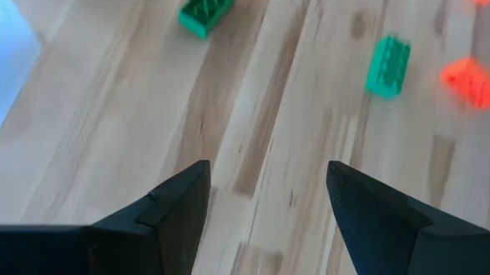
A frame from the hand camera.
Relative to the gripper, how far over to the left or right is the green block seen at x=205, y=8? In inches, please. Left: 2.1 inches
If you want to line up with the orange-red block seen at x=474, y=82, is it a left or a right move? Right
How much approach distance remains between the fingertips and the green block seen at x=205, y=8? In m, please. Approx. 0.186 metres
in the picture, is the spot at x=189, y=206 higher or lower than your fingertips Lower
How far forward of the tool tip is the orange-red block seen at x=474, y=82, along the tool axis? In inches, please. Approx. 8.2 inches
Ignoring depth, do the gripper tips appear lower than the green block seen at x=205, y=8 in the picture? Yes
